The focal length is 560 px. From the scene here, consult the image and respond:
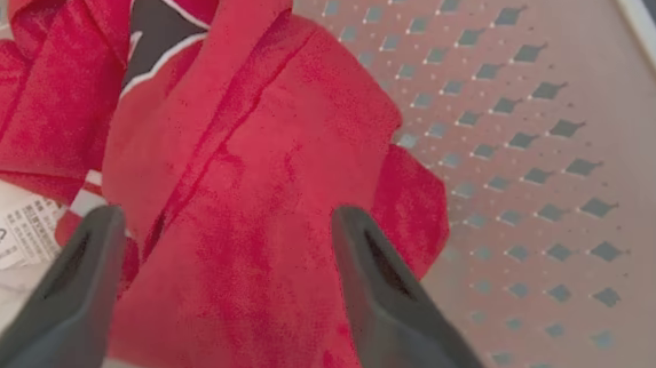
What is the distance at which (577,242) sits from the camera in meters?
0.161

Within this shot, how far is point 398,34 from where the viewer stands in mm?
174

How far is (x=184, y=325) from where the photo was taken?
11.9cm

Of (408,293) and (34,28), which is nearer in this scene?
(408,293)

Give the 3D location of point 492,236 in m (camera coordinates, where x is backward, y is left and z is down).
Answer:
(-0.182, -0.050, 0.016)

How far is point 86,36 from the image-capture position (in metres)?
0.167

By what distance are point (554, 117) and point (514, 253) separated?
0.044m

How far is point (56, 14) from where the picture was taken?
16.9 cm

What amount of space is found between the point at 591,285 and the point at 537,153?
38mm

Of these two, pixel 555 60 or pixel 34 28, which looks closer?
pixel 555 60

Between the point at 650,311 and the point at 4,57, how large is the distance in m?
0.201

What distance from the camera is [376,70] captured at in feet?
0.610

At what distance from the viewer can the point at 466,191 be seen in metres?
0.185

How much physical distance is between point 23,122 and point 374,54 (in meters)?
0.114

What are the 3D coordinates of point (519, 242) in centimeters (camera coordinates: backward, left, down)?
(-17.5, -5.6, 1.8)

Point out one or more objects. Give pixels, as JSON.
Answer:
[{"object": "red garment", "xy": [250, 121]}]

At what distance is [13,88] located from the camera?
0.552ft
